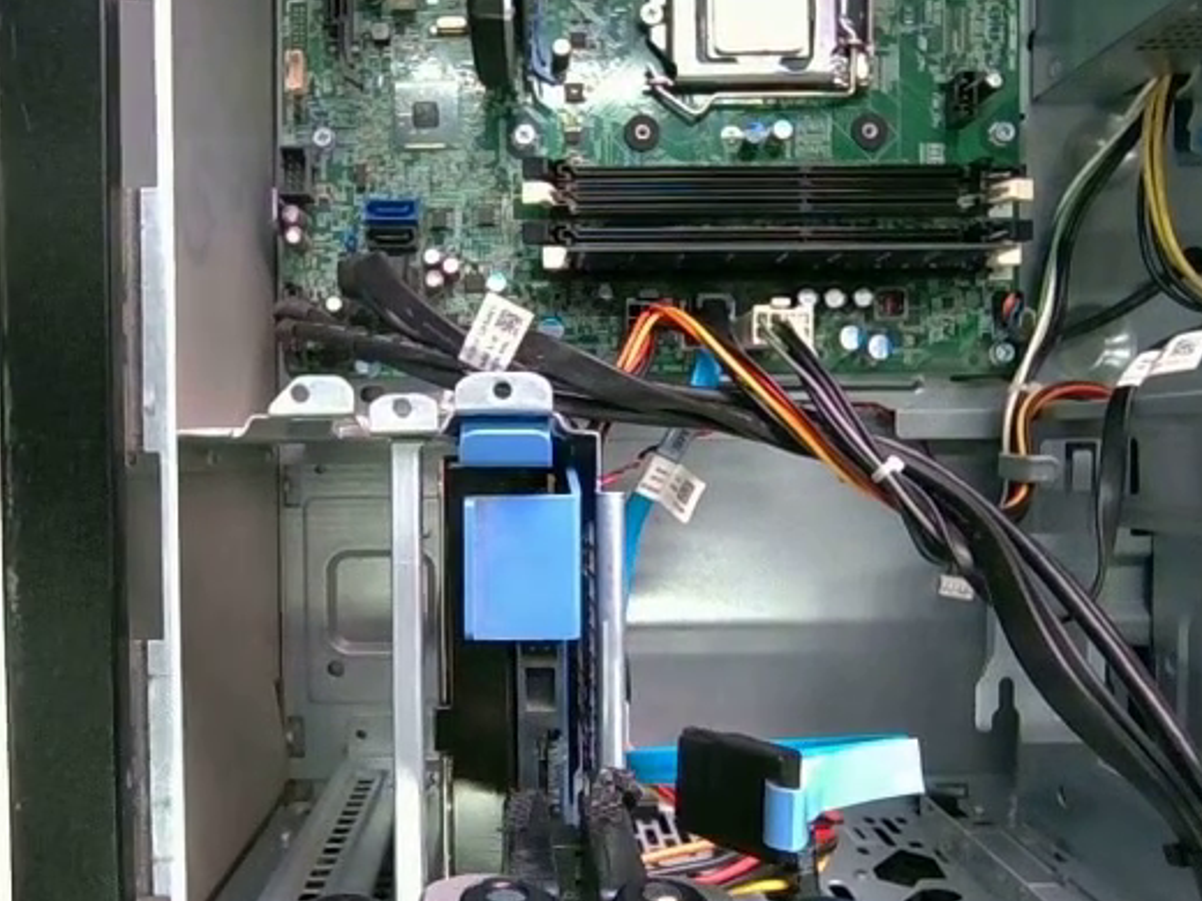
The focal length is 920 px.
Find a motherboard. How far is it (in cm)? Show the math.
Location: (590, 116)
Edge pixels: (283, 144), (1018, 144)
Size in pixels = 1018 - 283 = 735 px
True size: about 24.1 cm
Depth = focal length * true size / size in pixels = 920 * 24.1 / 735 = 30.2 cm
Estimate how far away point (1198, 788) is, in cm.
19.3
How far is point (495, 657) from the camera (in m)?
0.168
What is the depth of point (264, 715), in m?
0.285
